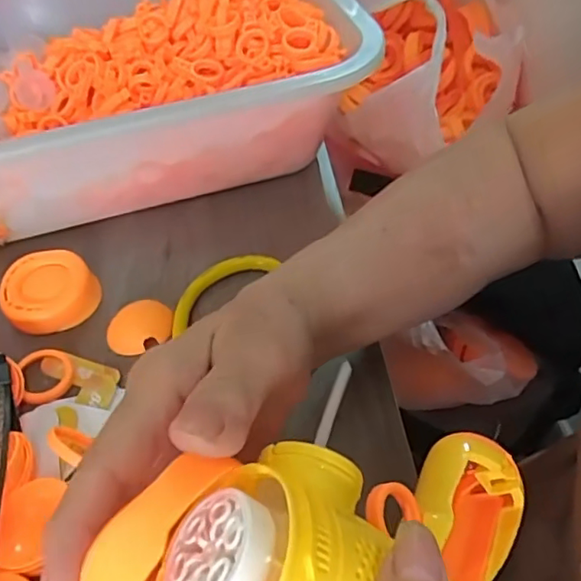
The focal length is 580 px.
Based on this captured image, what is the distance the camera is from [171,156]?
37.6 centimetres

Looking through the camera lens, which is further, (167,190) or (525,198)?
(167,190)

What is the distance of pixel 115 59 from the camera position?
45.3 centimetres

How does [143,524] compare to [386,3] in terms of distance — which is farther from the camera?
[386,3]

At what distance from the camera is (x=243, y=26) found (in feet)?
1.401

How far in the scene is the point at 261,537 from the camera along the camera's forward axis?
0.453 feet

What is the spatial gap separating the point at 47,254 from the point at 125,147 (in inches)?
3.41

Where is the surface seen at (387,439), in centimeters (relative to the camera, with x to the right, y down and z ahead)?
(5.3, 8.1, 31.1)

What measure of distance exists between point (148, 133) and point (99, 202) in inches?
3.17

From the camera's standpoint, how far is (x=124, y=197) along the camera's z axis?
40.0 centimetres

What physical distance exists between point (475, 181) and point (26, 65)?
0.352 m

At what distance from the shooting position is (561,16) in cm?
62.2

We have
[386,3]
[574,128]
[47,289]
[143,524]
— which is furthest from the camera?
[386,3]

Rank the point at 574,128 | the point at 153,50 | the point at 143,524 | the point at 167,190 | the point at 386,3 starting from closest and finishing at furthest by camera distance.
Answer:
the point at 143,524, the point at 574,128, the point at 167,190, the point at 153,50, the point at 386,3

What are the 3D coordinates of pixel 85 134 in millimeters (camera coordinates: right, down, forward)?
(-114, -86, 324)

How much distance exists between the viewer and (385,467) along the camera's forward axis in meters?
0.303

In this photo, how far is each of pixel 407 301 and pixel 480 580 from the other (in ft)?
0.414

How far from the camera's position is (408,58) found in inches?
30.35

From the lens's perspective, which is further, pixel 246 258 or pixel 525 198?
pixel 246 258

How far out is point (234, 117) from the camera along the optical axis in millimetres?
358

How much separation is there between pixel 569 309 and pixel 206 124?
0.440 m

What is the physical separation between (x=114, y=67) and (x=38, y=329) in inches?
8.72

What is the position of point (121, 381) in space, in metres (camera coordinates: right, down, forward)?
(-0.097, 0.052, 0.318)
